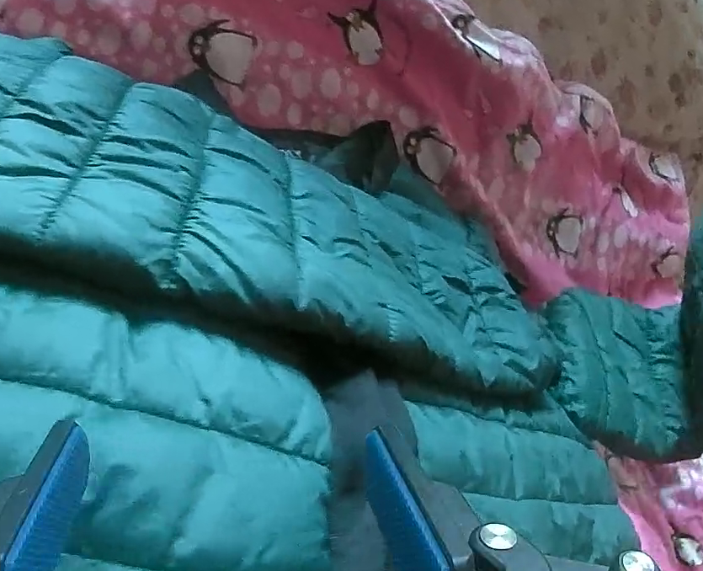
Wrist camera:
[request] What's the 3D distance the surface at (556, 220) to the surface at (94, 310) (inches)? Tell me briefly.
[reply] The surface at (556, 220) and the surface at (94, 310) sit about 18.3 inches from each other.
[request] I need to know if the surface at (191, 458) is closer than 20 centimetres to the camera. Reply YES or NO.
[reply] YES
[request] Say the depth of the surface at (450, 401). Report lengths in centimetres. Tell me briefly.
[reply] The depth of the surface at (450, 401) is 25.4 centimetres.
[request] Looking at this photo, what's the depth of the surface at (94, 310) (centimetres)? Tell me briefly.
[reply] In camera coordinates, the surface at (94, 310) has a depth of 16.2 centimetres.
